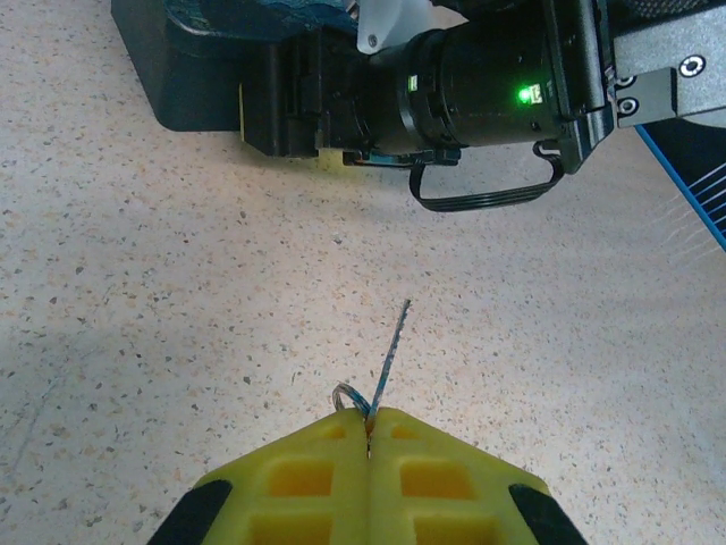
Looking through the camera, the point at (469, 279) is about 0.341 m away.
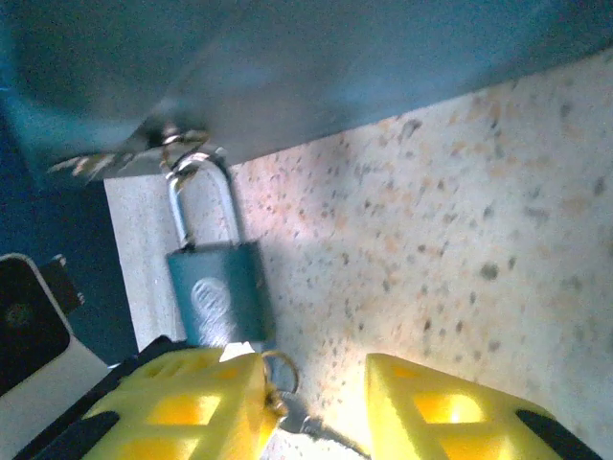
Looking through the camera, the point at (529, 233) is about 0.070 m away.
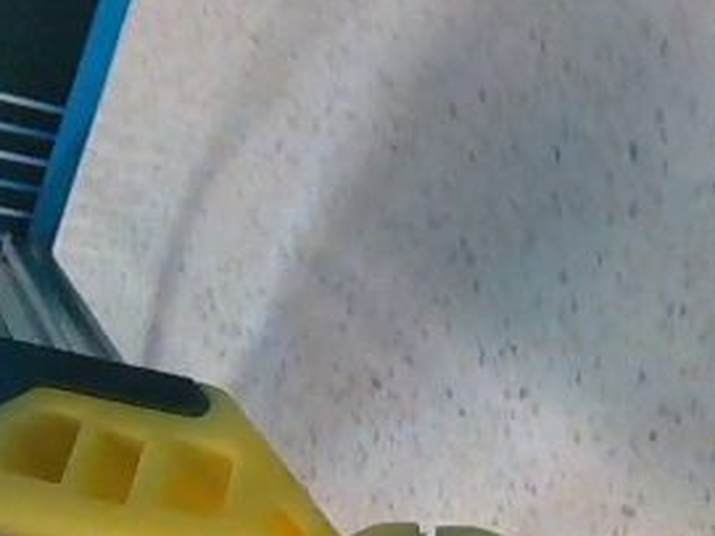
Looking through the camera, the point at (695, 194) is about 0.254 m away.
